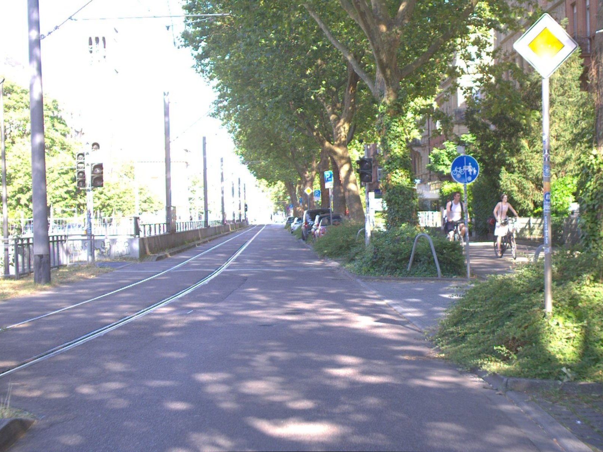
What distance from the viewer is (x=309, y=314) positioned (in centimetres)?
2060

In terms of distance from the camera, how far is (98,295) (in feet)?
87.1

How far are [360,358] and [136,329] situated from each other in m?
5.00

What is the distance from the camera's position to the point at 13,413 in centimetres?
1007

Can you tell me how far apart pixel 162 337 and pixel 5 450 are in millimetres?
8713

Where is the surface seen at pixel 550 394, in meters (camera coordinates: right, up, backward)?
(2.00, -1.34, -10.38)

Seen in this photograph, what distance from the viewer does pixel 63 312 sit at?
2179cm

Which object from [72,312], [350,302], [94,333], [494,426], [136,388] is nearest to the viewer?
[494,426]

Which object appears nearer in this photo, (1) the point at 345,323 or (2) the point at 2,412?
(2) the point at 2,412

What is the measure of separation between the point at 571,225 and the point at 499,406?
3465 cm

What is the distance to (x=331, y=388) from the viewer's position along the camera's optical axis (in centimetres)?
1164

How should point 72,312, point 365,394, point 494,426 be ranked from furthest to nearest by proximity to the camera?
point 72,312 → point 365,394 → point 494,426

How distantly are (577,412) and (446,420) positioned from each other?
1046mm

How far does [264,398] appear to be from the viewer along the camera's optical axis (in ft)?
35.6

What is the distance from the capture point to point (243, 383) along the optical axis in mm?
12026

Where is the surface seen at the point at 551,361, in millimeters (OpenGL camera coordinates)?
(2109, -1136, -10875)

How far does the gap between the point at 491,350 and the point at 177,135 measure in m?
46.5

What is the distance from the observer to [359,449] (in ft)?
28.0

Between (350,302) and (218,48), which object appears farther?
(218,48)

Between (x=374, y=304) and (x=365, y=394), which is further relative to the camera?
(x=374, y=304)

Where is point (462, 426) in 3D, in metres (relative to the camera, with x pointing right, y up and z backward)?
(1.18, -1.45, -9.43)

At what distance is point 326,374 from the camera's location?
41.3 feet

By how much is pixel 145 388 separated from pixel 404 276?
1700cm
